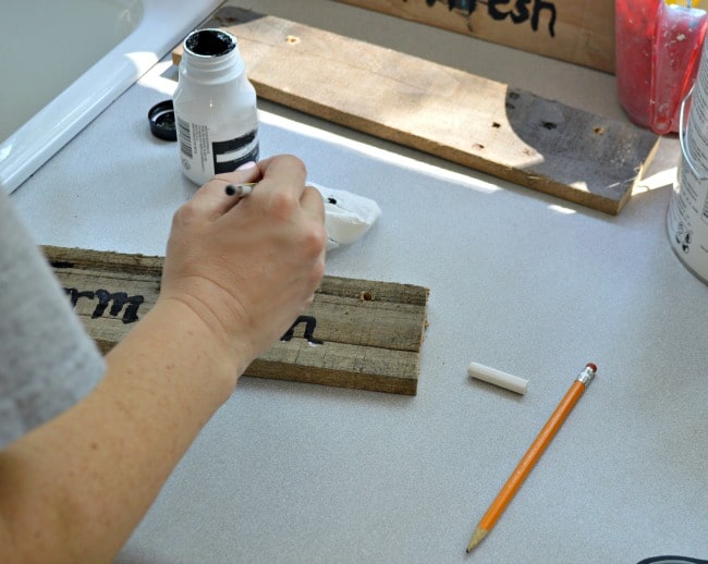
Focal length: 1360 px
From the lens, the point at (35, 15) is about 1300 mm away.
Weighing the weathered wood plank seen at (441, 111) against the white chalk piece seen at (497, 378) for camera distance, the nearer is the white chalk piece.
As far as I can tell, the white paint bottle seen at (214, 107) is 1011 mm from the camera.
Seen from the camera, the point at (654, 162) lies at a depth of 1136 mm.
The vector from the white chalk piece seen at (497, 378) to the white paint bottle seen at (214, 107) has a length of 293 mm.
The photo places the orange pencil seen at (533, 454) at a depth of 888 mm.
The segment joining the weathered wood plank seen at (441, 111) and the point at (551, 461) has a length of 360 mm.
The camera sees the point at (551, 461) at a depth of 894 mm.
